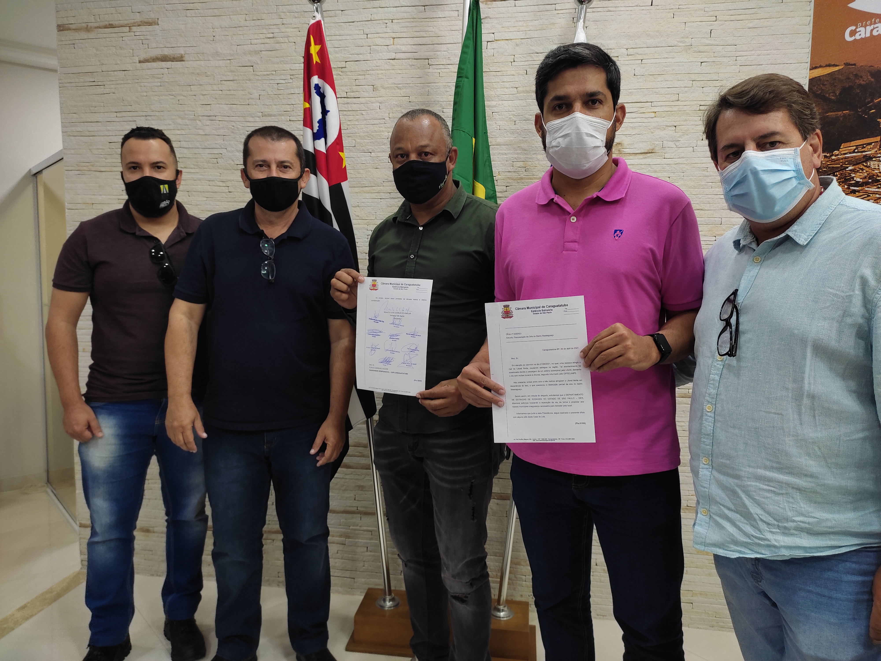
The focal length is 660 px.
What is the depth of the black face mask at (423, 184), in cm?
179.0
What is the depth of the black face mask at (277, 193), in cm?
184.0
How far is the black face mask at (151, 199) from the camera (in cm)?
197.0
